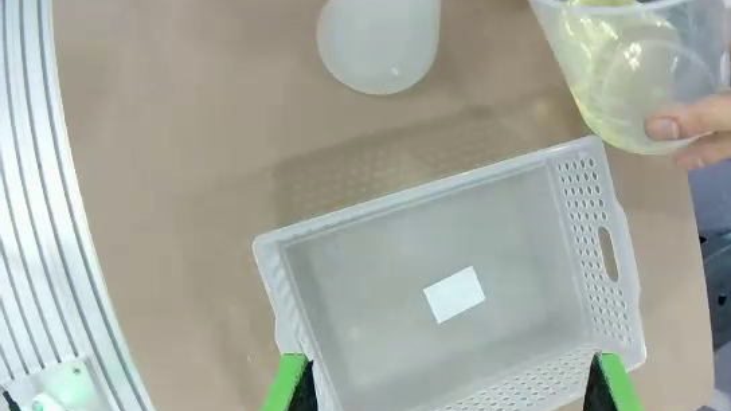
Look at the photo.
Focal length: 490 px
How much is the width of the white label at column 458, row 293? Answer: About 3.4 cm
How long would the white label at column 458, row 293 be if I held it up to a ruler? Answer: About 5.0 cm
